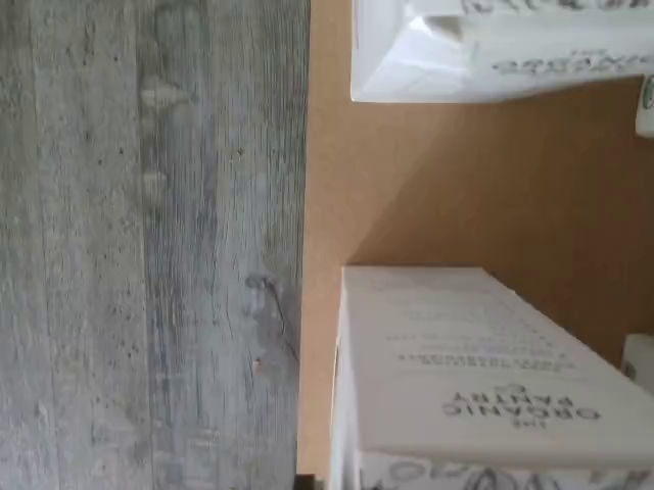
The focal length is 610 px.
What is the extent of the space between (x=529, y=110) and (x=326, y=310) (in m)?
0.13

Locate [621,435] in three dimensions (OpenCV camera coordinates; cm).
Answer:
(5.2, 3.2, 11.2)

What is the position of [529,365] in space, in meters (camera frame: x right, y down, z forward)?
(0.046, 0.026, 0.148)

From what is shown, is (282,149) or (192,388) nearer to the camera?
(282,149)

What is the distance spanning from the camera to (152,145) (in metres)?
0.34

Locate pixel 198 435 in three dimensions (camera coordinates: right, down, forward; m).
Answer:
(-0.083, 0.108, 0.373)

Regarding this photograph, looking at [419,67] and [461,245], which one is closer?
[419,67]

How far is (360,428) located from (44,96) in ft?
0.97

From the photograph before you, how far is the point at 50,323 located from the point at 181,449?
0.350ft

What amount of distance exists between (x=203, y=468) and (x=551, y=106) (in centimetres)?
28.2

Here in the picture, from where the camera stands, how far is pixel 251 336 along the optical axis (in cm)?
36.3

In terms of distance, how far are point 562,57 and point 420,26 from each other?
2.8cm

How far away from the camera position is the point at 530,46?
9.9 centimetres

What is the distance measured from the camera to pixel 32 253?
34.7 centimetres

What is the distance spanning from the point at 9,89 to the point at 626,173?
31.2cm

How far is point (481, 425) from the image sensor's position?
0.12m

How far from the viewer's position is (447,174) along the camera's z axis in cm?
27.7

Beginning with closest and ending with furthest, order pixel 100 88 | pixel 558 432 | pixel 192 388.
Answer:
pixel 558 432 < pixel 100 88 < pixel 192 388

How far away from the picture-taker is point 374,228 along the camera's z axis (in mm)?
281

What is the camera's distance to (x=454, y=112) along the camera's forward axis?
272 millimetres

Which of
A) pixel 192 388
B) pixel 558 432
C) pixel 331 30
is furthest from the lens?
pixel 192 388

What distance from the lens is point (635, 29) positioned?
92 millimetres

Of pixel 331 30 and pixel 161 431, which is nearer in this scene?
pixel 331 30
